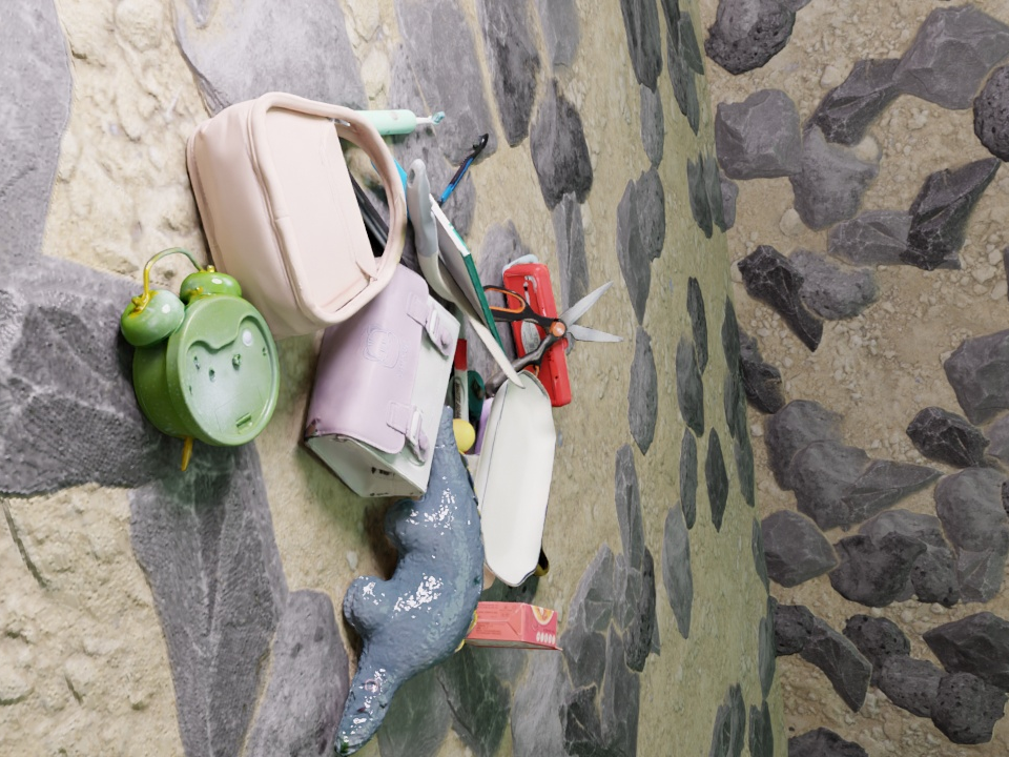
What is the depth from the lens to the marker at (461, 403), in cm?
114.9
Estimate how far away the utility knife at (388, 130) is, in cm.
102.8
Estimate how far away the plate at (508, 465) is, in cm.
117.8
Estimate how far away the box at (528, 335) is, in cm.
134.5
